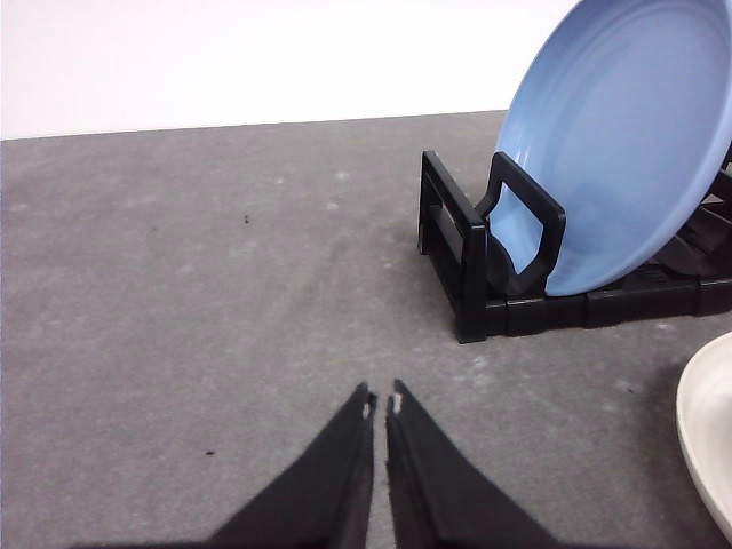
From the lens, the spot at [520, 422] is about 264 mm away.
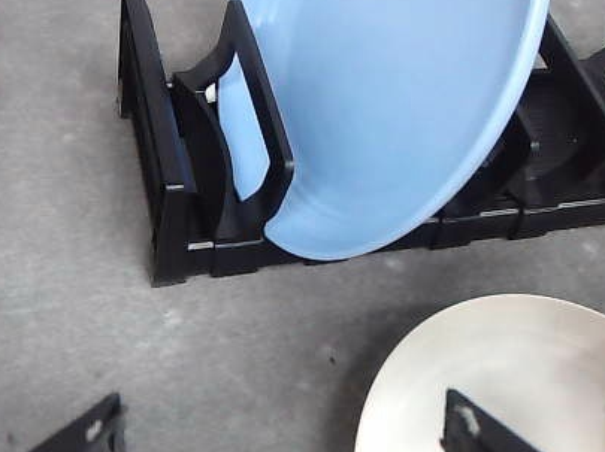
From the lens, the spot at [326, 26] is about 348 mm away.
